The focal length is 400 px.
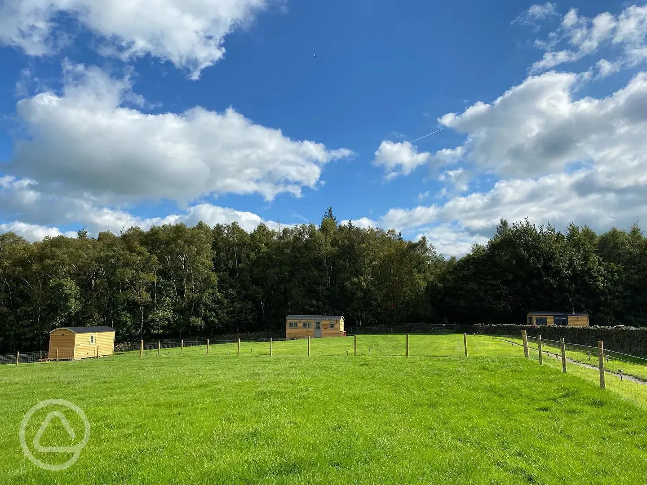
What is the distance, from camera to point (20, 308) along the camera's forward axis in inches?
1843

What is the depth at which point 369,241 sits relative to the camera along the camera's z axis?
5516cm

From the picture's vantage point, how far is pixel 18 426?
8.40 m

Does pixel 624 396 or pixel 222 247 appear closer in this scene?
pixel 624 396

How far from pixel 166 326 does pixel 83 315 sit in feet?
31.2

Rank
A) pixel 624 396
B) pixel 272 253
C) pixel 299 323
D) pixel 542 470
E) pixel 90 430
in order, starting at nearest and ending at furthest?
1. pixel 542 470
2. pixel 90 430
3. pixel 624 396
4. pixel 299 323
5. pixel 272 253

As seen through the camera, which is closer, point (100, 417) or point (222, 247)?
point (100, 417)

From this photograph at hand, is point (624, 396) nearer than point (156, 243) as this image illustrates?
Yes

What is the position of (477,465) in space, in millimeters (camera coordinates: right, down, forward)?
(2334, 3381, 5996)

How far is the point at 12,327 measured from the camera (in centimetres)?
4647

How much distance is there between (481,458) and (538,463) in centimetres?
83

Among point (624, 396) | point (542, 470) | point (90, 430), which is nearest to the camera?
point (542, 470)

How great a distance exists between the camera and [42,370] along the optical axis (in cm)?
2322

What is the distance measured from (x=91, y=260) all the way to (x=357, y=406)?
4954 centimetres

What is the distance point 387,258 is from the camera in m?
56.5

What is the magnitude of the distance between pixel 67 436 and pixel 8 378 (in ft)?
49.2

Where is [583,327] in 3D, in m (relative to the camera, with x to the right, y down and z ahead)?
(20.31, 6.65, 30.98)

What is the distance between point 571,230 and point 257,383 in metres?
60.1

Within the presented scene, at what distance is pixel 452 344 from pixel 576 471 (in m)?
25.5

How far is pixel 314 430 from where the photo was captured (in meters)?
7.69

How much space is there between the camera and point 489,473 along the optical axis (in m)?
5.75

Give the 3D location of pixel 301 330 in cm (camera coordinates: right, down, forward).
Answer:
(-269, 1066, 4788)

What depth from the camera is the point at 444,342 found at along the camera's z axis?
3194 cm
